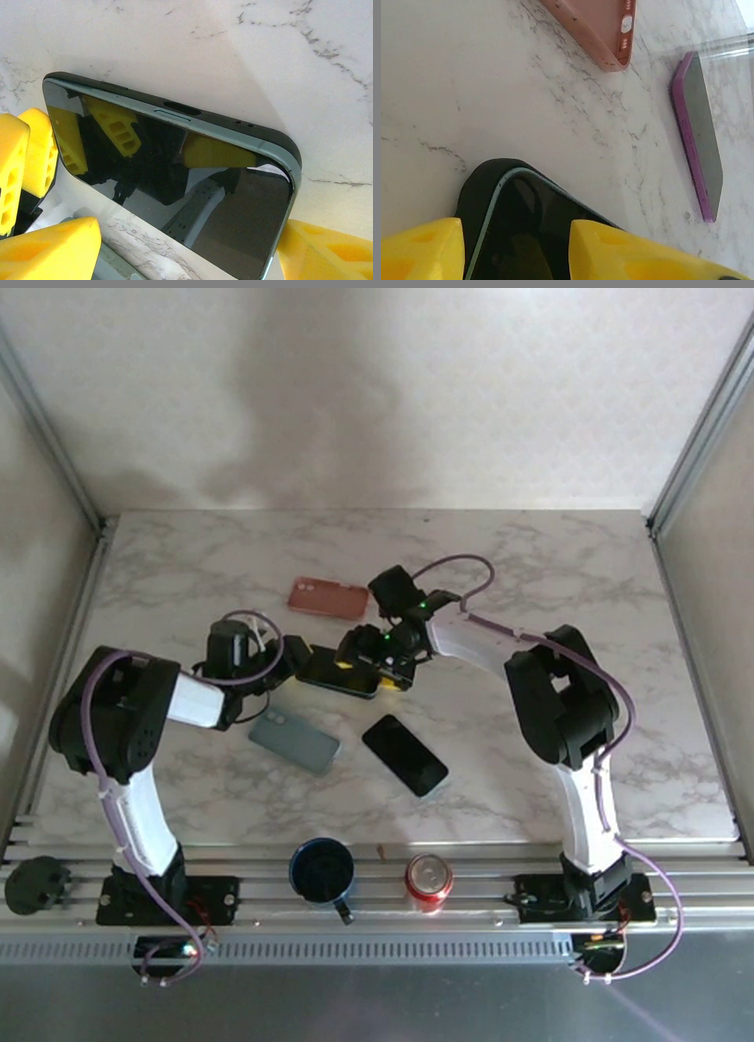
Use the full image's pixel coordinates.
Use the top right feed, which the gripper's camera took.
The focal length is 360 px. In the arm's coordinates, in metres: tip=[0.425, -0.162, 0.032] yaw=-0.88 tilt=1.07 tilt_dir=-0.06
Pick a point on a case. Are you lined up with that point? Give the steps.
Case: at (473, 187)
Spot straight below the gripper: (485, 235)
Error right in the picture ≈ 0.000 m
Error up in the picture ≈ 0.013 m
Picture right, in the arm's axes = (cos(yaw), sin(yaw)) = (cos(-0.88), sin(-0.88)) = (0.637, -0.771)
Picture up, in the arm's axes = (-sin(yaw), cos(yaw)) = (0.771, 0.637)
Move = error right · picture right + error up · picture up = 0.000 · (0.637, -0.771) + 0.013 · (0.771, 0.637) = (0.010, 0.008) m
Goal = tip + move = (0.425, -0.162) + (0.010, 0.008) = (0.435, -0.154) m
Distance to move = √(0.010² + 0.008²) = 0.013 m
Lined up (within 0.02 m)? 0.013 < 0.02, so yes
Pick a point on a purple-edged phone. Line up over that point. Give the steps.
Purple-edged phone: at (699, 132)
Spot straight below the gripper: (485, 235)
Error right in the picture ≈ 0.252 m
Error up in the picture ≈ 0.064 m
Picture right, in the arm's axes = (cos(yaw), sin(yaw)) = (cos(-0.88), sin(-0.88)) = (0.637, -0.771)
Picture up, in the arm's axes = (-sin(yaw), cos(yaw)) = (0.771, 0.637)
Move = error right · picture right + error up · picture up = 0.252 · (0.637, -0.771) + 0.064 · (0.771, 0.637) = (0.210, -0.154) m
Goal = tip + move = (0.425, -0.162) + (0.210, -0.154) = (0.635, -0.316) m
Distance to move = √(0.210² + (-0.154)²) = 0.260 m
Already lined up (within 0.02 m)? 0.260 ≥ 0.02, so no
